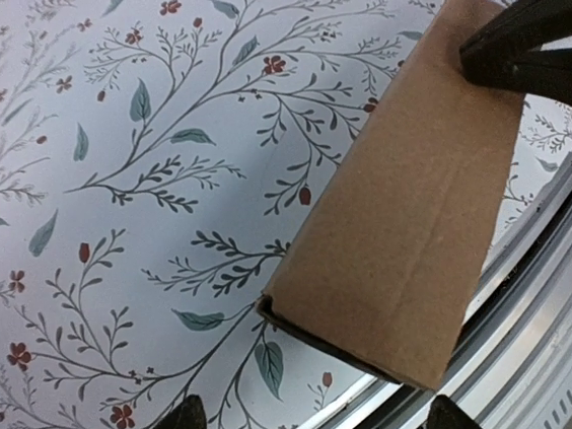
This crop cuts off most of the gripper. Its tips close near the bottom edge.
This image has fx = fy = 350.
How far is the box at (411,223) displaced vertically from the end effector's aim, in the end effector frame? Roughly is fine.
up by 2 in
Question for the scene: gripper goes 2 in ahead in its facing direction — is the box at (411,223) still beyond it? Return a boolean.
false
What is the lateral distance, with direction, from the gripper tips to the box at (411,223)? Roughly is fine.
right by 1 in
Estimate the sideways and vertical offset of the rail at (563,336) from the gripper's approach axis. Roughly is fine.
right by 8 in, down by 3 in
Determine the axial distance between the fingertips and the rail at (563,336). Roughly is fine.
approx. 4 in
